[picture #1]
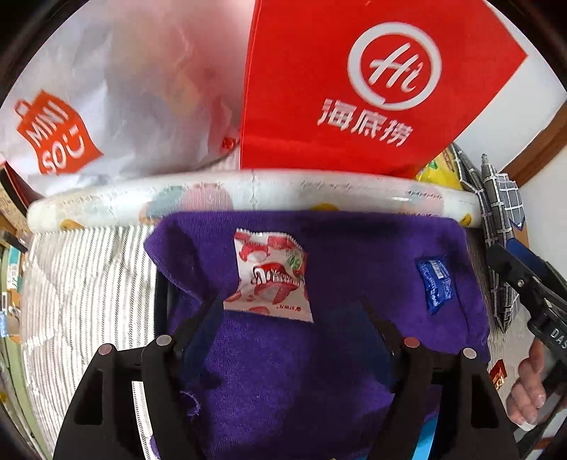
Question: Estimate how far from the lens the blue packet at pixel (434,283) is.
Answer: 19.7 cm.

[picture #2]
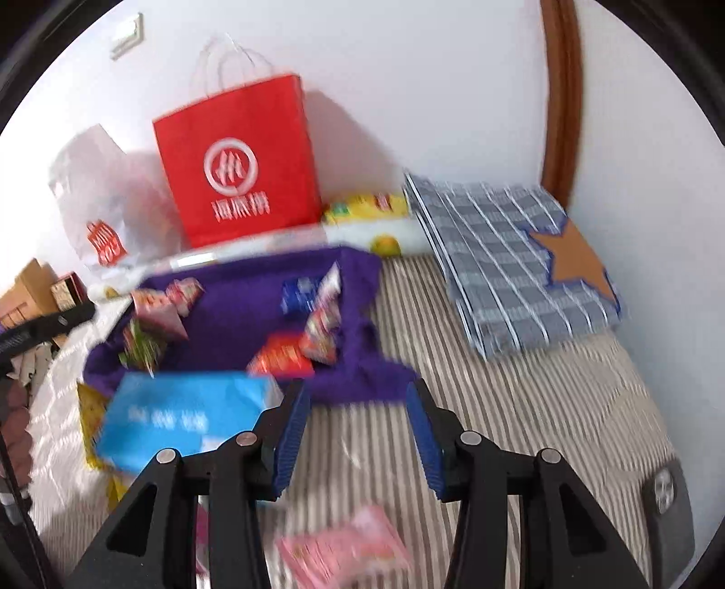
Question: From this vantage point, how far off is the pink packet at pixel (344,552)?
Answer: 11.7 cm.

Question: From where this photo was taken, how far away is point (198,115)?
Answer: 26.2 cm.

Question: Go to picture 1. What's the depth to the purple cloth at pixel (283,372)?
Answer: 15.0 cm.

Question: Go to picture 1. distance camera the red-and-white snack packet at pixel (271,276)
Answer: 15.7 cm.

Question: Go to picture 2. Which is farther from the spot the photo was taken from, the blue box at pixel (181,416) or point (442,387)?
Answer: Point (442,387).

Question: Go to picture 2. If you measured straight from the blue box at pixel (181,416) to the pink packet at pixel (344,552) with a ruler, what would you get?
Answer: 13.5 cm.

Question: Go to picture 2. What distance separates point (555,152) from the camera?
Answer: 36.9 cm.

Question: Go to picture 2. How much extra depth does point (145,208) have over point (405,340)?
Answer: 7.0 cm.

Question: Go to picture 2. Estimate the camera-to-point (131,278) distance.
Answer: 35.9 cm.

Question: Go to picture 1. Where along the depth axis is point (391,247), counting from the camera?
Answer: 21.5 cm.

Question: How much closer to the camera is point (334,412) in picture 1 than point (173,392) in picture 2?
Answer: 2.7 cm.

